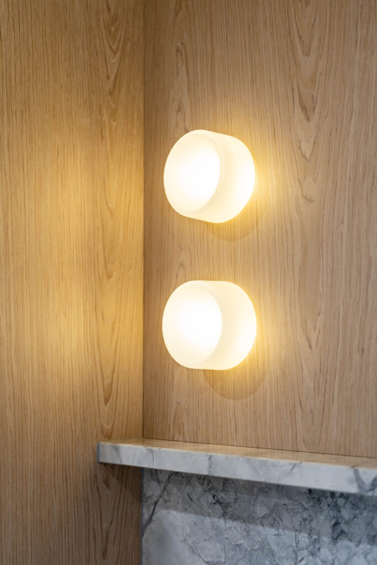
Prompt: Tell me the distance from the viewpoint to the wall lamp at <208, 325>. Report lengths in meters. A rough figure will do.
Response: 1.5

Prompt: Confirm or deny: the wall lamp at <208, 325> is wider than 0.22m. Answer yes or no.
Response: No.

